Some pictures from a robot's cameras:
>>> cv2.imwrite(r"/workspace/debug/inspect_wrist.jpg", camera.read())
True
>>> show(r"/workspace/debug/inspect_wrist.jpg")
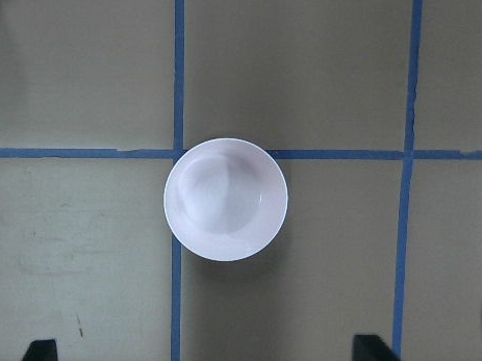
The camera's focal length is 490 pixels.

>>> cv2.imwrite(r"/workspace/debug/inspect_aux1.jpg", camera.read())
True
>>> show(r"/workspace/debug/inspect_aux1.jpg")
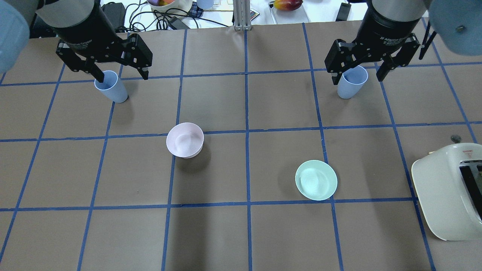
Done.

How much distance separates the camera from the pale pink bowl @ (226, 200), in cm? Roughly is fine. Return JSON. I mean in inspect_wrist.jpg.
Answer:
{"answer_cm": 51}
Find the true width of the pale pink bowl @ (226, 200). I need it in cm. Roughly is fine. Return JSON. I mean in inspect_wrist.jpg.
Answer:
{"answer_cm": 12}
